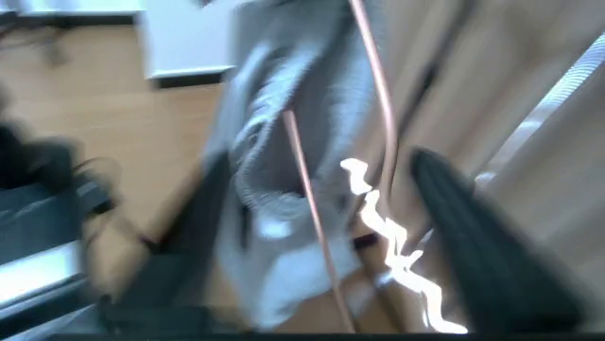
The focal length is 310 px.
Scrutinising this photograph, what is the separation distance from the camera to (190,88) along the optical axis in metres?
1.786

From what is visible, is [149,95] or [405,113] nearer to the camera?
[405,113]

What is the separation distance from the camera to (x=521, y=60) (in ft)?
2.110

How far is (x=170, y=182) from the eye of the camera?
1.349 m

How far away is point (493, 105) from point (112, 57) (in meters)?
2.079

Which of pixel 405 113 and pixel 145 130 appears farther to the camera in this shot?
pixel 145 130

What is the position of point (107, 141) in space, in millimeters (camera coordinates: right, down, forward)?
(-918, -146, 1457)

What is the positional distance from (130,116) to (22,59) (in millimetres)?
900

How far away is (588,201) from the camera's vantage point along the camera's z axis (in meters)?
0.632

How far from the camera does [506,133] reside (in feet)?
2.349

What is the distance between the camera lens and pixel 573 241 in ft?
2.256

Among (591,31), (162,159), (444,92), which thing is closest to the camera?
(591,31)

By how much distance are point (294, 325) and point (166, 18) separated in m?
1.579

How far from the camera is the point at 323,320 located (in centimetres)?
104.3

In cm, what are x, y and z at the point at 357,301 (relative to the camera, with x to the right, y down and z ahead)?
(20.4, 46.0, 109.8)

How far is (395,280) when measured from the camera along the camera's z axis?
116.0 cm

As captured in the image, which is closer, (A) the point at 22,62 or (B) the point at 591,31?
(B) the point at 591,31

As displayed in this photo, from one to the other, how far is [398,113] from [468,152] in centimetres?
29.2

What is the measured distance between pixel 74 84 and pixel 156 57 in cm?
48.5

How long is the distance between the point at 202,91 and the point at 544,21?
5.203 ft

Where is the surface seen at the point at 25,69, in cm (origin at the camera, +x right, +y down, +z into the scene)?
(-157.6, -59.1, 175.3)

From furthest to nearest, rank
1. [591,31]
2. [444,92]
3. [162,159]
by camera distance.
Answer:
[162,159]
[444,92]
[591,31]

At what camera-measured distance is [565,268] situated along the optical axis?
2.347 feet
